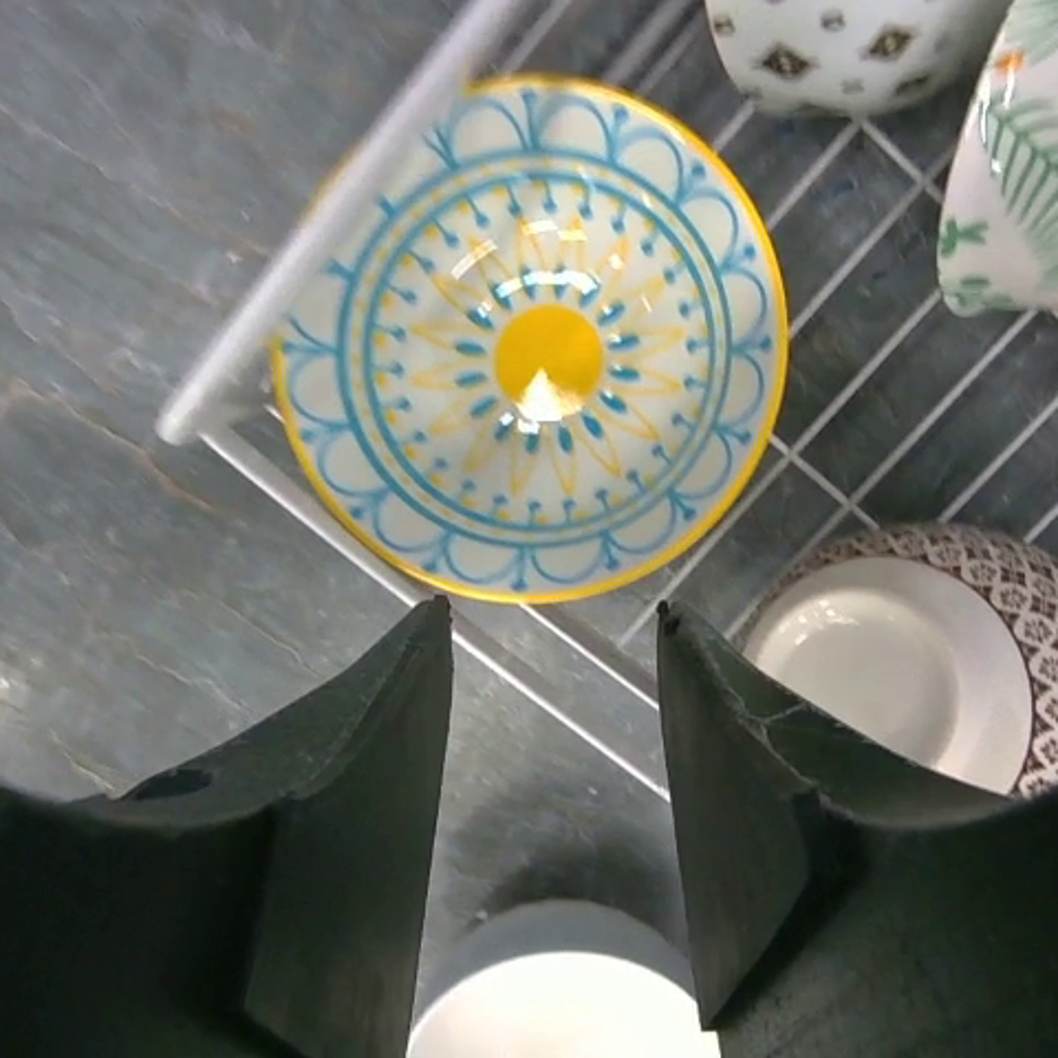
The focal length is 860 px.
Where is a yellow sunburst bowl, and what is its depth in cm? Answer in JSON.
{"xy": [527, 373], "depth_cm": 24.8}
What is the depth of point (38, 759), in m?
0.337
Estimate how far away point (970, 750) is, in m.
0.193
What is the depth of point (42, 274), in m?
0.292
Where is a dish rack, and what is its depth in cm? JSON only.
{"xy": [1041, 468], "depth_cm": 31.6}
